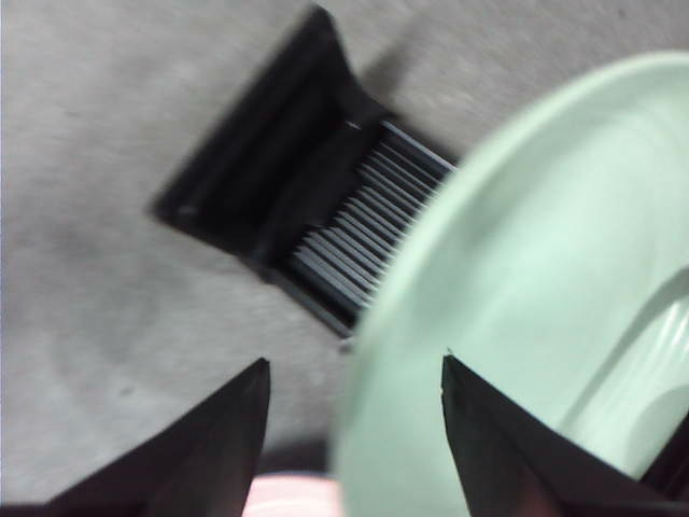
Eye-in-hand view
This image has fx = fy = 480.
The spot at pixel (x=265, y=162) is 0.050 m above the floor.
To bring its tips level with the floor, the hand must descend 0.139 m.
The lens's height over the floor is 0.265 m.
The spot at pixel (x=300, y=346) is 0.000 m above the floor.
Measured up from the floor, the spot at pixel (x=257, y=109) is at 0.073 m.
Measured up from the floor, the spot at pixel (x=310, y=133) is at 0.031 m.
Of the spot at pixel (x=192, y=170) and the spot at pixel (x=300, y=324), the spot at pixel (x=192, y=170) is higher.
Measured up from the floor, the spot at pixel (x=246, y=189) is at 0.051 m.
